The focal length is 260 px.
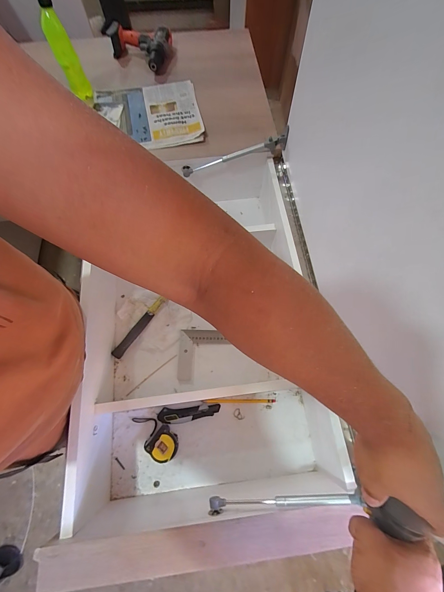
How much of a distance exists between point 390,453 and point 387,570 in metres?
0.113

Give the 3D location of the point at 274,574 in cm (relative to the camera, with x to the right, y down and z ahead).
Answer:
(20.9, 111.3, 103.6)

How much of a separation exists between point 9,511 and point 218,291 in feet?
5.002

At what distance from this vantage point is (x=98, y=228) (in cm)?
15.1

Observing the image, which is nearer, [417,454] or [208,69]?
[417,454]

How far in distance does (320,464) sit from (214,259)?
65.0 cm

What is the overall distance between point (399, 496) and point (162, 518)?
1.720 ft

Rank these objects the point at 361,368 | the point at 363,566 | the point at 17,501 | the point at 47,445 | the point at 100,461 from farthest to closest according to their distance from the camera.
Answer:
the point at 17,501, the point at 100,461, the point at 47,445, the point at 363,566, the point at 361,368

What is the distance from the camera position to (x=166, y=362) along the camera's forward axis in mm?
704

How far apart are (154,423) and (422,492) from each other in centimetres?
55.8

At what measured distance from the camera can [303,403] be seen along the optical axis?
665mm

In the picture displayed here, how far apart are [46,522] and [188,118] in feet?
5.226

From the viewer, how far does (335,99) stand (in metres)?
0.487

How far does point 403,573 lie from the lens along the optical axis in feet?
0.785

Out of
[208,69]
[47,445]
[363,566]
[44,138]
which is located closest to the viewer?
[44,138]

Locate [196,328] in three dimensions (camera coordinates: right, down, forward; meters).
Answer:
(-0.073, 0.093, 0.736)

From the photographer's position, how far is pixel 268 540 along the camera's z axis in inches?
17.08

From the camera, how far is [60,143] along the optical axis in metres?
0.135

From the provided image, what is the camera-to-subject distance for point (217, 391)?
23.13 inches

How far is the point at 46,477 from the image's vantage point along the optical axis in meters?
1.123

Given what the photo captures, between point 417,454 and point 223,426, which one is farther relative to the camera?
point 223,426

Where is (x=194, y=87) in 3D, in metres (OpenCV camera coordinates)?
(-0.091, -0.688, 0.856)

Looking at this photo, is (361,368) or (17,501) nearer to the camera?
(361,368)
